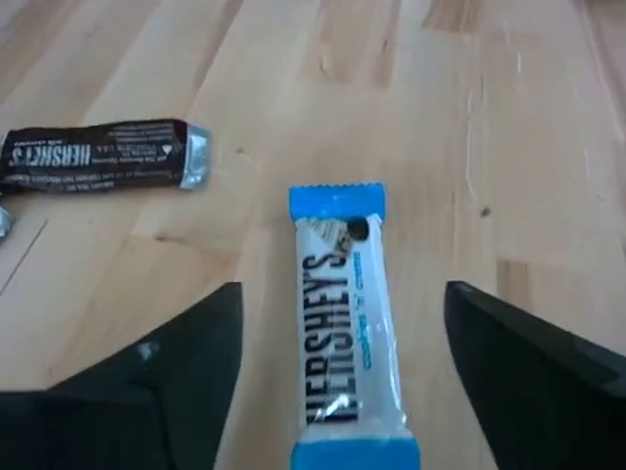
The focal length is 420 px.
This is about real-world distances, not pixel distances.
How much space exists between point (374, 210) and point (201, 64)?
0.12 m

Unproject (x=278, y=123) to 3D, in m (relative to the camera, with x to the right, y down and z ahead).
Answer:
(-0.015, -0.048, 0.184)

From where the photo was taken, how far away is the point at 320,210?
0.15 m

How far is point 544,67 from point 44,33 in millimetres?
256

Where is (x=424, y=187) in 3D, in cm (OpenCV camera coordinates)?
(4.2, -1.8, 16.3)

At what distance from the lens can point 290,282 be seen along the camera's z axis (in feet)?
0.47

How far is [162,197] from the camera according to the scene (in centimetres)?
16.5

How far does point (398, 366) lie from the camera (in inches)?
4.86

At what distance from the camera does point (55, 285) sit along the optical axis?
14.7 cm

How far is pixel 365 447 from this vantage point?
0.362ft

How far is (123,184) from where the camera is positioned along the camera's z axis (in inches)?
6.41

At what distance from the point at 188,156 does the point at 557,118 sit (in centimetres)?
15.4

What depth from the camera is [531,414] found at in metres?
0.07

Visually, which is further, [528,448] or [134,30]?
[134,30]

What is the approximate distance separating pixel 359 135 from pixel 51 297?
0.425ft

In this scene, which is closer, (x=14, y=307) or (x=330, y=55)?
(x=14, y=307)

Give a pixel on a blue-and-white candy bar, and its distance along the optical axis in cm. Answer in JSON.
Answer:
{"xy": [347, 353], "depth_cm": 12.1}

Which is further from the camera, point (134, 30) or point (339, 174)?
point (134, 30)
